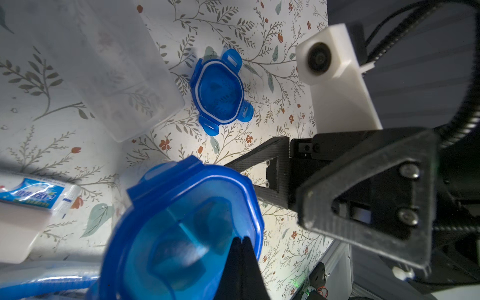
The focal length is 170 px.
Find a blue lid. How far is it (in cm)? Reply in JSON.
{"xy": [182, 186], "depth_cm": 7.5}
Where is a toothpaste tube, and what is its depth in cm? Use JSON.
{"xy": [52, 195], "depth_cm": 14.7}
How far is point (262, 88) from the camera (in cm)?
30.6
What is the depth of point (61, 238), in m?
0.16
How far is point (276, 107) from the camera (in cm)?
33.1
